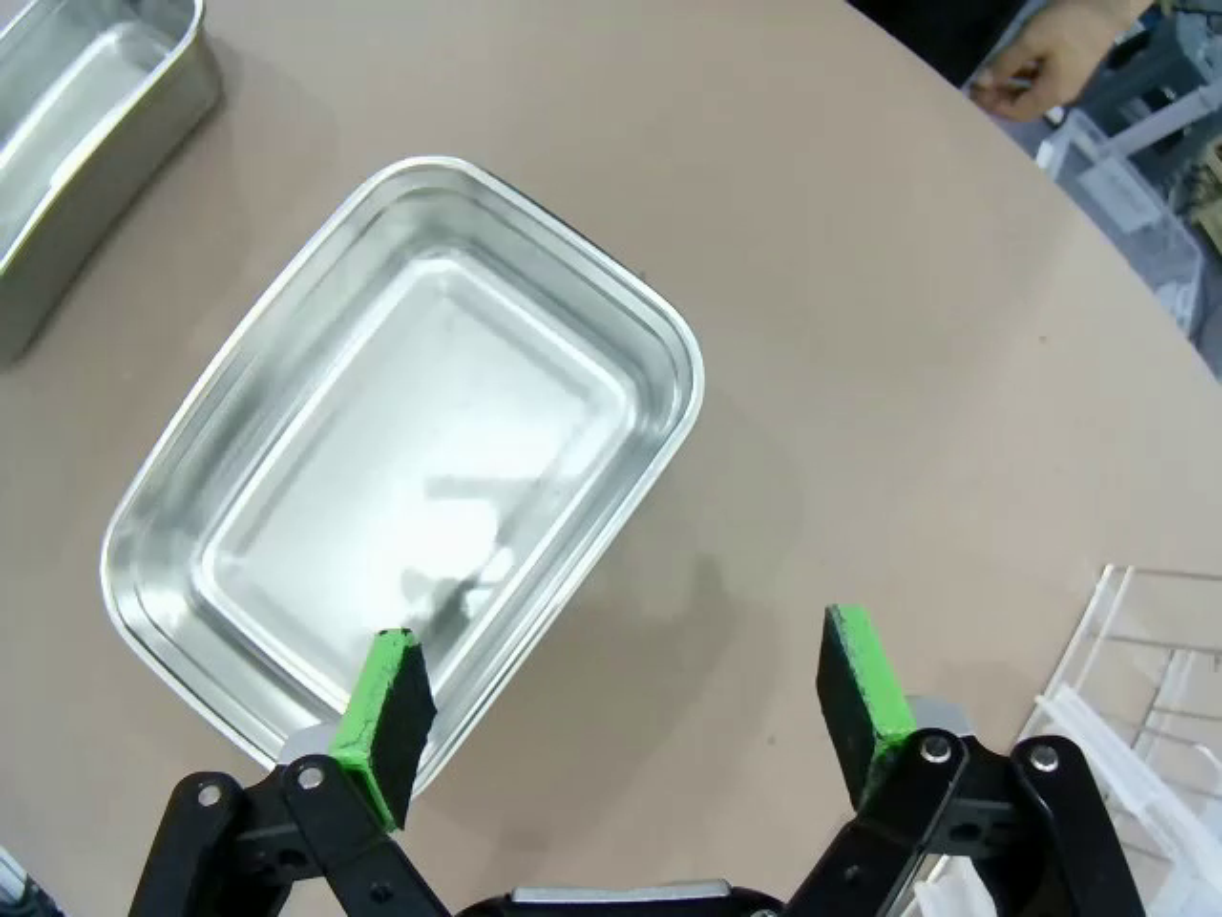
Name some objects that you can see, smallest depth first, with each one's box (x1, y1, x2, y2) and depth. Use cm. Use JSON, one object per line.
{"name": "rectangular metal container", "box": [101, 159, 703, 789], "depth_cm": 24.8}
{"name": "clear plastic bin", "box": [1037, 111, 1203, 334], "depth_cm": 134.1}

